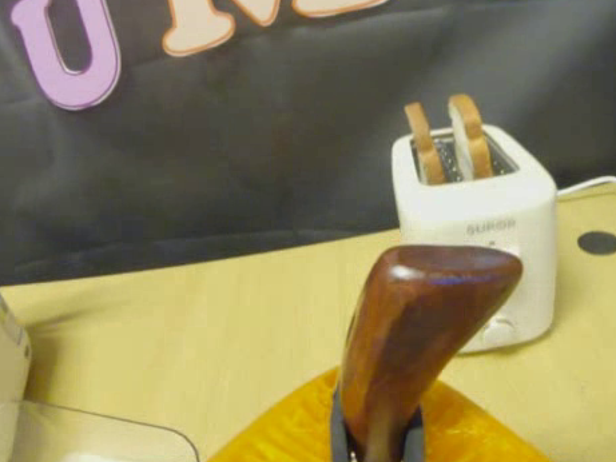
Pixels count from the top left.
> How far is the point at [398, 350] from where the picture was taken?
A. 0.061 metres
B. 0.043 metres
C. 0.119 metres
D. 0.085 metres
D
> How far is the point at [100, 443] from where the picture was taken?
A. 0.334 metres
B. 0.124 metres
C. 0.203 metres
A
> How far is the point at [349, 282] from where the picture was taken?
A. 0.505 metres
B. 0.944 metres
A
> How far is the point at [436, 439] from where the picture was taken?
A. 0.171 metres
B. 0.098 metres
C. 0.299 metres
B
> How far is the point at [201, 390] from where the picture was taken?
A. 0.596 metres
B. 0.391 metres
B
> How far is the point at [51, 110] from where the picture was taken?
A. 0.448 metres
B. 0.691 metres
B
